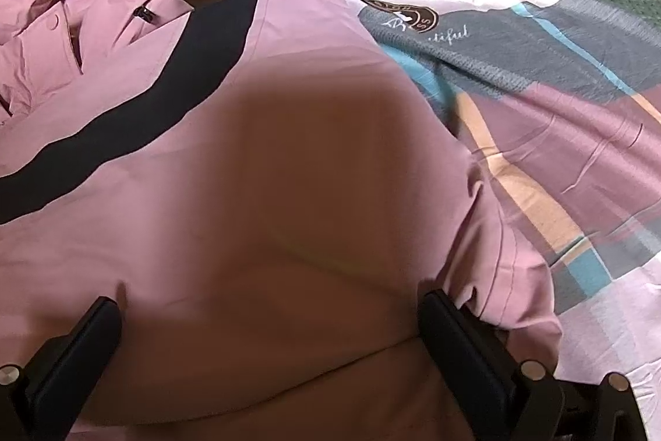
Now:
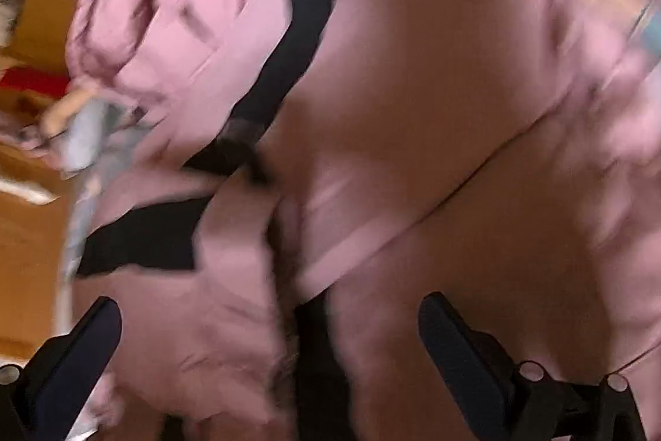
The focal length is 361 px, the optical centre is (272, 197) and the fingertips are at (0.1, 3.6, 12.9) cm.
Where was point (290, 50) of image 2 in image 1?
[135, 115]
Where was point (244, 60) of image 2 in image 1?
[88, 101]
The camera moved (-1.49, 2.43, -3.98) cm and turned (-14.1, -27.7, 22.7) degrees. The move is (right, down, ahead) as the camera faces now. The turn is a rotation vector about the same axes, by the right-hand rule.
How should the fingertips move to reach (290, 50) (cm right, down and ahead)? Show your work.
Match in image 1: (135, 115)
Lens distortion: too large to triangulate
Depth by eye ≈ 19.7 cm
Right of the camera ≈ 1.0 cm
Down from the camera ≈ -8.5 cm
Offset = (right, down, depth) − fingertips = (1.0, -8.5, 19.7) − (0.1, 3.6, 12.9) = (0.9, -12.1, 6.8) cm
Would closing now pinch that exact spot? no
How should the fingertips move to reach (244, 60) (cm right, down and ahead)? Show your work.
Match in image 1: (88, 101)
Lens distortion: too large to triangulate
Depth by eye ≈ 24.0 cm
Right of the camera ≈ -2.0 cm
Down from the camera ≈ -9.6 cm
Offset = (right, down, depth) − fingertips = (-2.0, -9.6, 24.0) − (0.1, 3.6, 12.9) = (-2.1, -13.2, 11.1) cm
Would closing now pinch that exact spot? no
